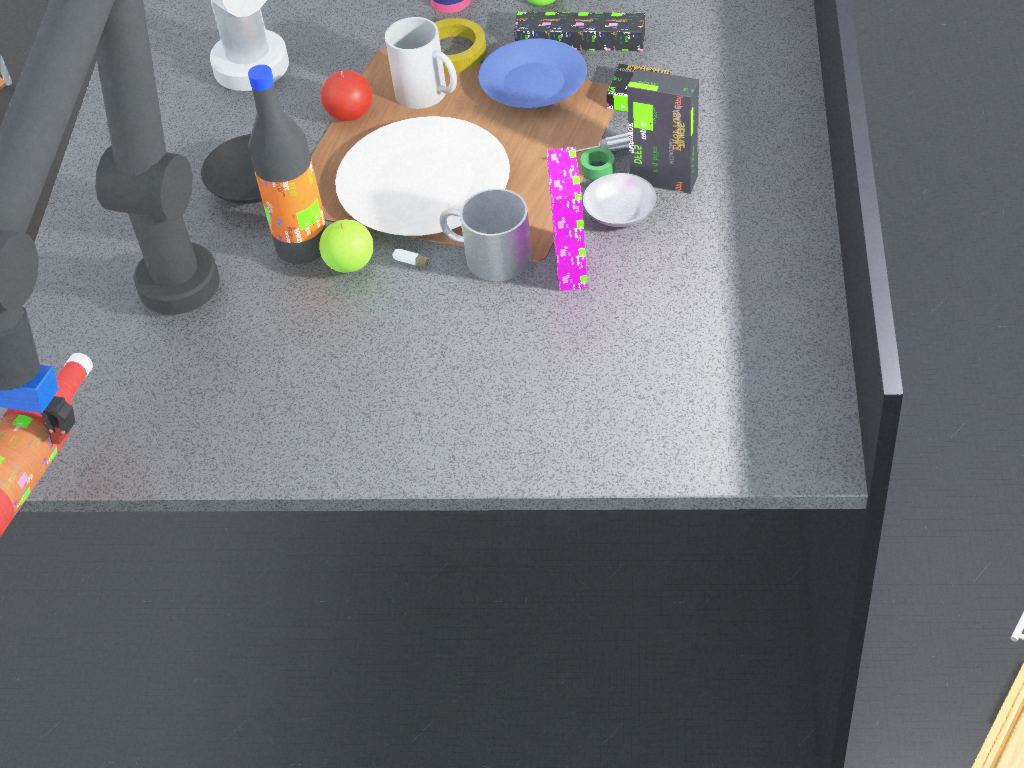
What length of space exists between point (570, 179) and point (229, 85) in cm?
69.0

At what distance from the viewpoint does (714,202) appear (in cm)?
224.2

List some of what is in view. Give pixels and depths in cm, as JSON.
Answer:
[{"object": "plate", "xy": [419, 173], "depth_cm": 232.0}]

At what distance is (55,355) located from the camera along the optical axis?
2.154m

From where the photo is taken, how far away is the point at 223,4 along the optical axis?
234.9cm

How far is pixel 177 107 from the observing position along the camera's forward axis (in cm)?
247.0

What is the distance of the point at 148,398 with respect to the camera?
6.862 feet

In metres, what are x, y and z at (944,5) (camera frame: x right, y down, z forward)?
(1.016, -0.889, 3.822)

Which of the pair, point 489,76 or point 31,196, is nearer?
point 31,196

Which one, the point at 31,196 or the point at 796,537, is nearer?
the point at 31,196

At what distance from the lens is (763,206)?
222.9 centimetres

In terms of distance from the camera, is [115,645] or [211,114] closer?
[211,114]

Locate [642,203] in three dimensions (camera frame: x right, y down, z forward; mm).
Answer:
(180, -249, 2242)

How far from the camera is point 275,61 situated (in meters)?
2.469

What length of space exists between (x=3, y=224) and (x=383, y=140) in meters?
0.735

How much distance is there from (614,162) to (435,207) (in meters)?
0.260

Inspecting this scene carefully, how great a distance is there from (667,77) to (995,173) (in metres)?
1.526

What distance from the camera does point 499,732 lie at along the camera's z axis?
2.683 m
